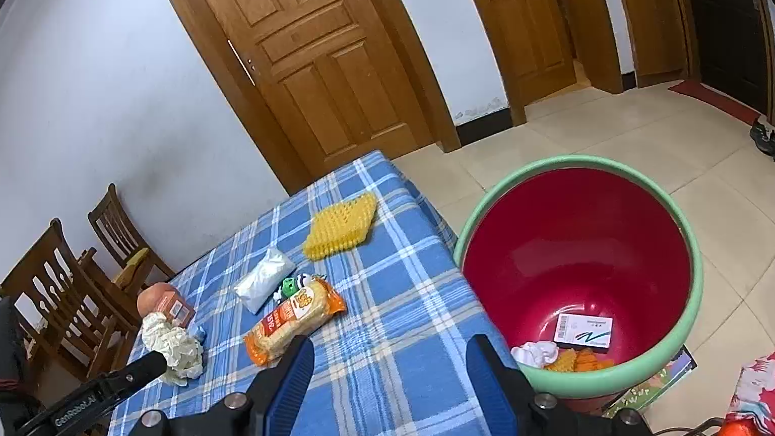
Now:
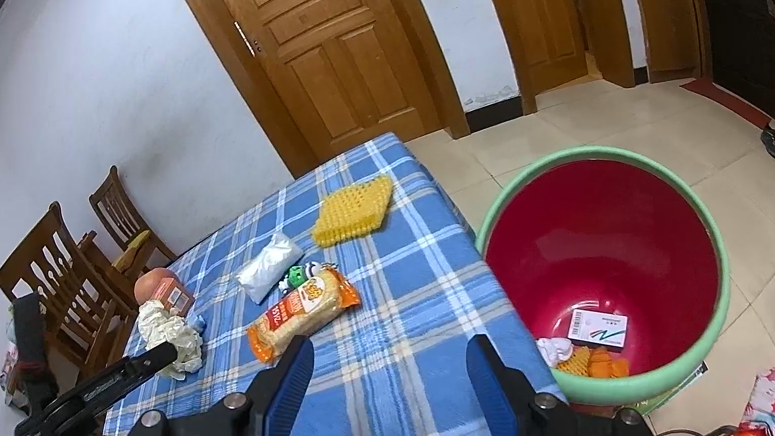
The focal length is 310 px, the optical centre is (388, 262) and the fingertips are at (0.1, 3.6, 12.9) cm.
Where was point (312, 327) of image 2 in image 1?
[302, 332]
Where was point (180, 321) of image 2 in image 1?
[181, 331]
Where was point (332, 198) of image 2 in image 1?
[321, 215]
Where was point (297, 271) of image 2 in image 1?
[289, 282]
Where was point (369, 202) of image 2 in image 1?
[355, 218]
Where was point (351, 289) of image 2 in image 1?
[338, 297]
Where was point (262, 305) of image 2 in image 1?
[258, 314]
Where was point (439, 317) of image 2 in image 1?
[416, 320]
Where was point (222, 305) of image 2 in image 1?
[221, 316]
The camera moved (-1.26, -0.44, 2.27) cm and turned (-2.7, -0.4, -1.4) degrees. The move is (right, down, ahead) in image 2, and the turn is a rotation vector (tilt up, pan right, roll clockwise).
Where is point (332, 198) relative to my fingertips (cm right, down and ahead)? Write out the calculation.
Same point in image 1: (321, 215)
Lens distortion: small
Without the rotation = (321, 215) rotated by (2.7, 0.4, 1.4) degrees = (324, 198)
Disparity in x = 324 − 332 = -8 px, too small to triangulate
Estimated depth ≈ 33.5 cm
Right of the camera ≈ -6.2 cm
Down from the camera ≈ -7.0 cm
From the fingertips = (right, down, depth) − fingertips = (-6.2, -7.0, 33.5) − (0.1, 3.6, 12.9) = (-6.3, -10.6, 20.6) cm
Would the fingertips close on that exact spot? no
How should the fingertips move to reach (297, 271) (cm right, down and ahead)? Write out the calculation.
Same point in image 1: (289, 282)
Lens distortion: small
Without the rotation = (289, 282) rotated by (2.7, 0.4, 1.4) degrees = (291, 265)
Disparity in x = 291 − 297 = -6 px, too small to triangulate
Estimated depth ≈ 26.5 cm
Right of the camera ≈ -8.0 cm
Down from the camera ≈ 0.8 cm
From the fingertips = (right, down, depth) − fingertips = (-8.0, 0.8, 26.5) − (0.1, 3.6, 12.9) = (-8.1, -2.8, 13.6) cm
Would the fingertips close on that exact spot? no
